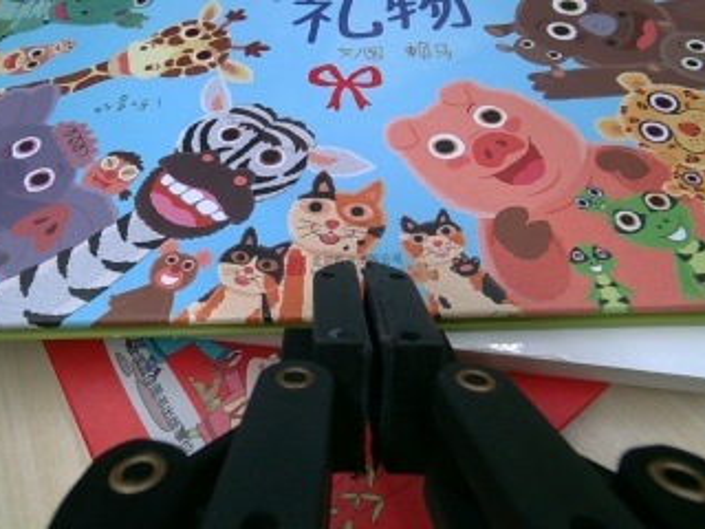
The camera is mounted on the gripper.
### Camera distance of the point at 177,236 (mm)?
Depth: 152 mm.

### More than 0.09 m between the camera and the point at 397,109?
yes

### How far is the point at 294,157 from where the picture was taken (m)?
I'd say 0.172 m.

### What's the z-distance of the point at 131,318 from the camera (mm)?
I'd estimate 126 mm.

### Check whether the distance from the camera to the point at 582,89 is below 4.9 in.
no

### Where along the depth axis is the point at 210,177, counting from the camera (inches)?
About 6.6 in.

